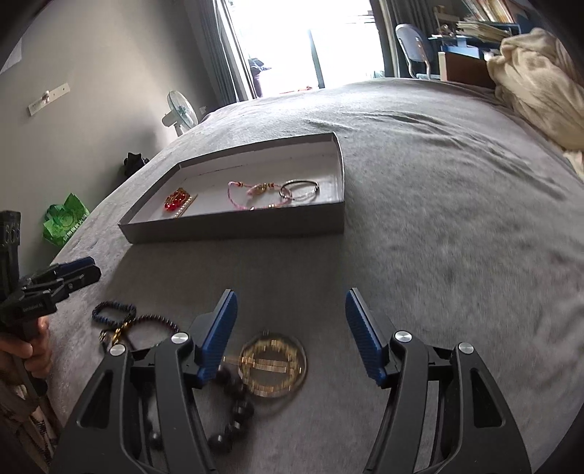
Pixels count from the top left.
Q: The spot at pixel (177, 398) vs the spot at pixel (296, 51), which is nearer the lens? Format: JSON
A: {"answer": "spot at pixel (177, 398)"}
Q: the spot at pixel (329, 265) or the spot at pixel (188, 110) nearer to camera
Format: JSON
A: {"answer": "spot at pixel (329, 265)"}
Q: Give me the range from the camera to the spot at pixel (342, 68). In m, please. Format: JSON
A: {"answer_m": 2.01}
Q: What's the distance between the spot at pixel (329, 265) and the spot at pixel (177, 398) in m? Format: JSON
A: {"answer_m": 0.15}
Q: please estimate depth for the spot at pixel (228, 102)
In m, please. Format: JSON
A: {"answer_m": 2.17}
